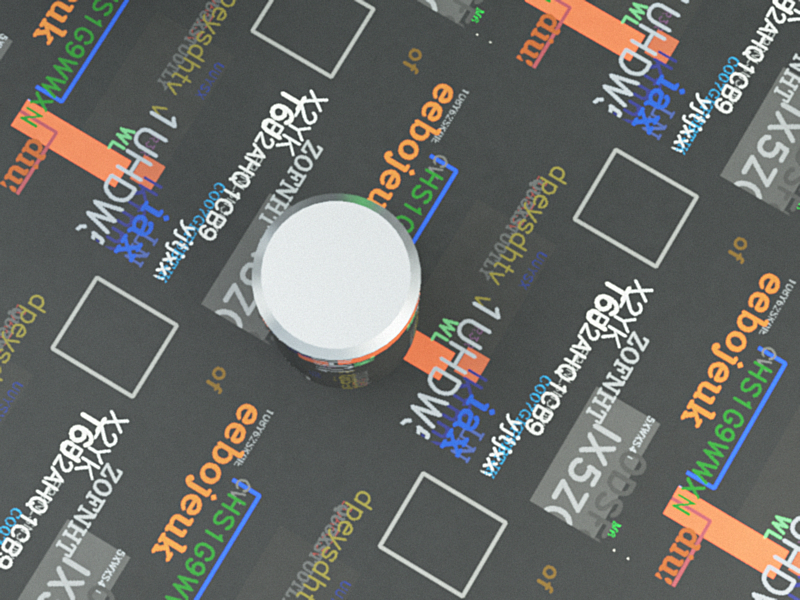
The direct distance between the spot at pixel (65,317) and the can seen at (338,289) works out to 177mm.
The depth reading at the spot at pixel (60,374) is 840mm.
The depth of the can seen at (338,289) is 722mm.
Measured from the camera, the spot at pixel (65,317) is 844mm away.
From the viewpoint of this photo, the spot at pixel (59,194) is 852mm away.
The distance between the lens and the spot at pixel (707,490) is 833mm.
